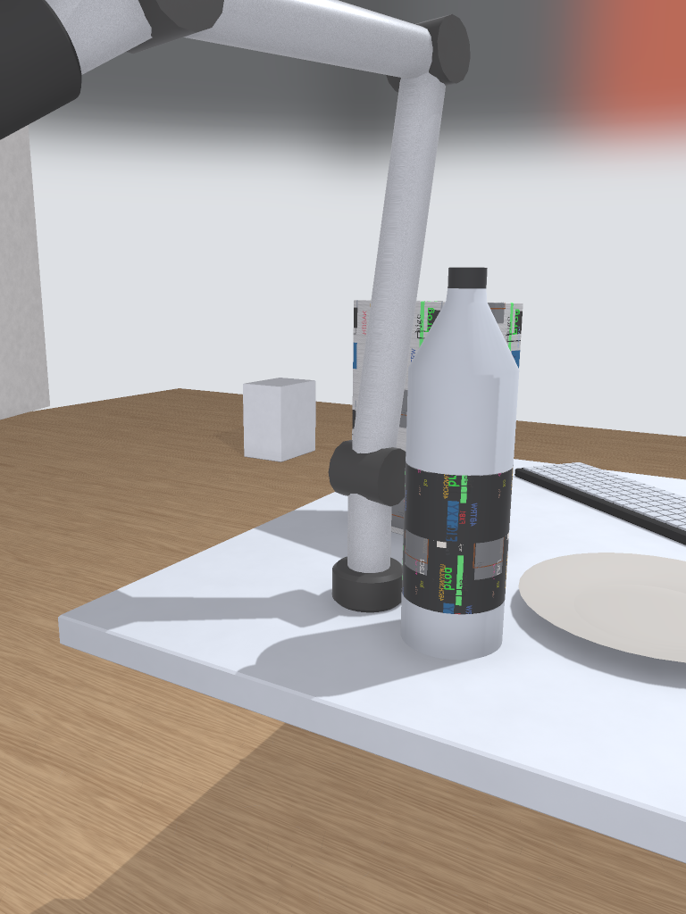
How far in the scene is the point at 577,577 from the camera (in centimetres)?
75.0

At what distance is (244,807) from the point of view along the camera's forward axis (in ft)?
4.462

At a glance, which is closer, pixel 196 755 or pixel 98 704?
pixel 196 755

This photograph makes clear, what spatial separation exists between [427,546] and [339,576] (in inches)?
5.10

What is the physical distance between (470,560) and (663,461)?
4.036m

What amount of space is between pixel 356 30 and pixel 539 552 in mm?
568

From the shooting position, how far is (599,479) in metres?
1.114

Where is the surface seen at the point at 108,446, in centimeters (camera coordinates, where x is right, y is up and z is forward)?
(-142.0, 6.2, 444.9)

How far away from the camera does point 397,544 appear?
0.869 meters

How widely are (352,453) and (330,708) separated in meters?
0.233

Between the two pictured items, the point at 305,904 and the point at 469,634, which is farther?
the point at 305,904

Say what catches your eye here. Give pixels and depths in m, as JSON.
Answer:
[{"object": "keyboard", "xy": [614, 496], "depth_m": 1.026}]

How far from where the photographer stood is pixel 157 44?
1.349ft

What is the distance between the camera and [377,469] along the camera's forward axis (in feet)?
2.132

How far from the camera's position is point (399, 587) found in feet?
2.267

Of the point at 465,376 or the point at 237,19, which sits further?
the point at 465,376

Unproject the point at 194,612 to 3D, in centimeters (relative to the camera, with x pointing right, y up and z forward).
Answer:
(-13.8, -14.4, 68.1)

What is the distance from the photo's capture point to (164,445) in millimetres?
4491
